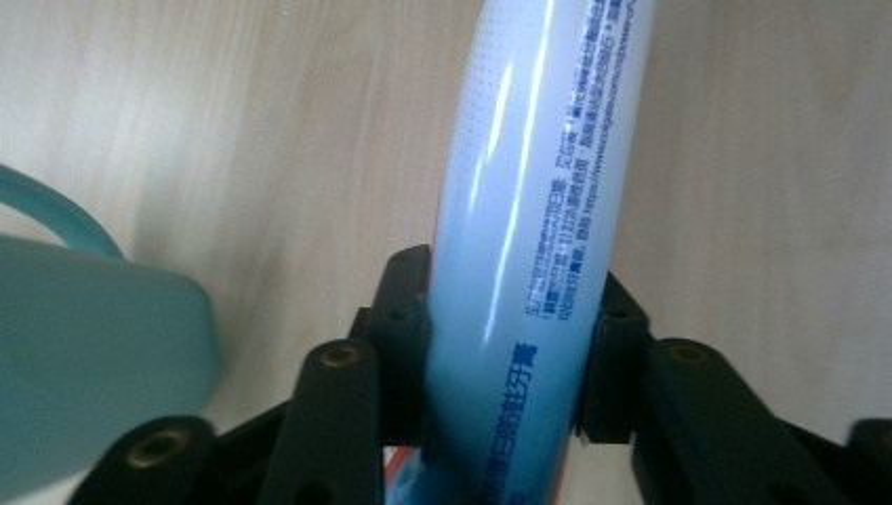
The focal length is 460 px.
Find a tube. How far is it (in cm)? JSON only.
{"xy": [531, 194], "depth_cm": 7.0}
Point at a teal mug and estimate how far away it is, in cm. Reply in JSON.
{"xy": [110, 358], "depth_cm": 14.1}
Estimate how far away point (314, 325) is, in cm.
17.9
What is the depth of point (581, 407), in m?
0.081
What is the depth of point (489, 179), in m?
0.072
